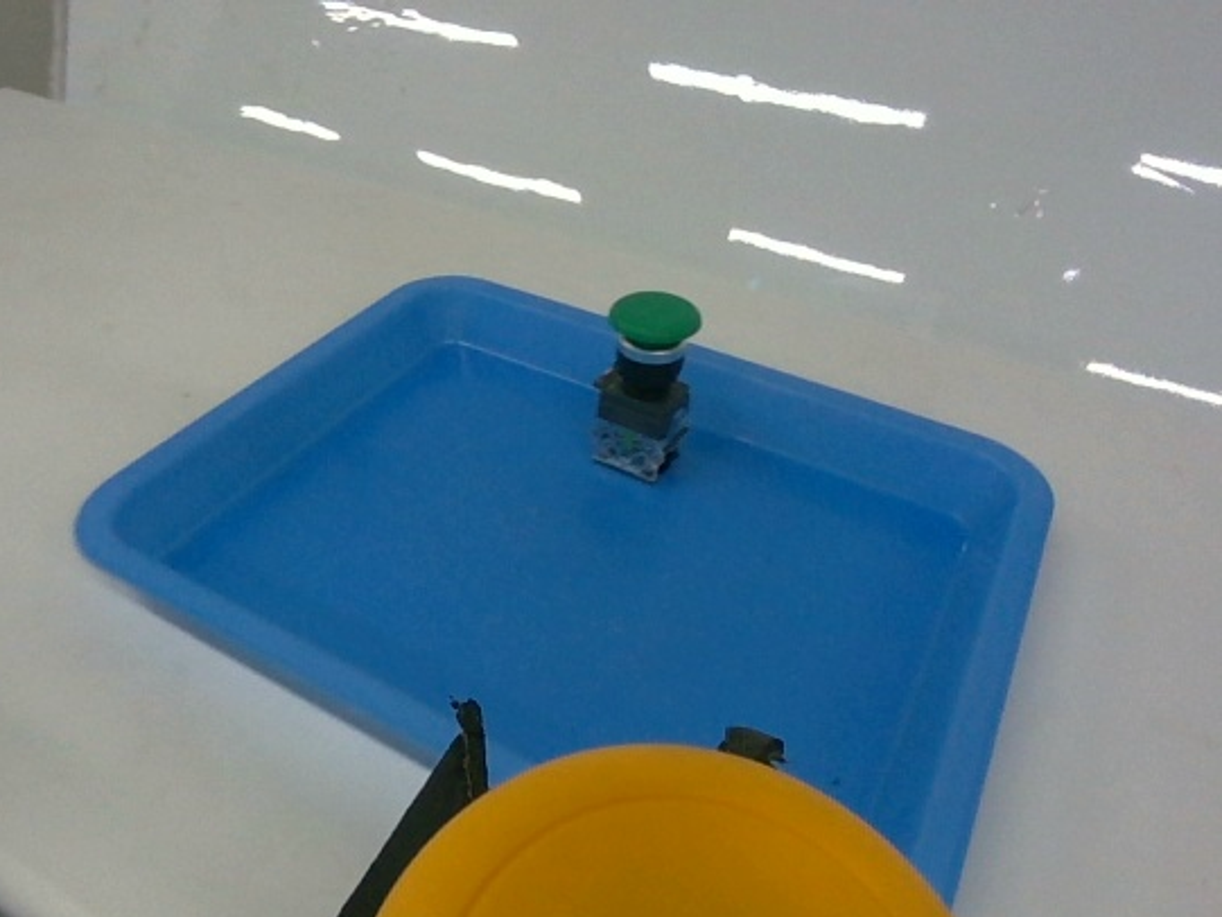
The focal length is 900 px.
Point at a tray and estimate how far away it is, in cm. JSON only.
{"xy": [391, 525], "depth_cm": 38.6}
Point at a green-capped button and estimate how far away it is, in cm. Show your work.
Position in the image: (651, 317)
Edges: (611, 320), (701, 320)
Size in pixels = 701 - 611 = 90 px
Real size ≈ 3.7 cm
Distance = focal length · real size / size in pixels = 900 · 3.7 / 90 = 37.0 cm
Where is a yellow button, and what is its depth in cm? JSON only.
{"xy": [642, 913], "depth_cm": 6.6}
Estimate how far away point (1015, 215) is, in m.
0.50
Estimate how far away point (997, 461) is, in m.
0.38
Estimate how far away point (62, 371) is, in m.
0.48
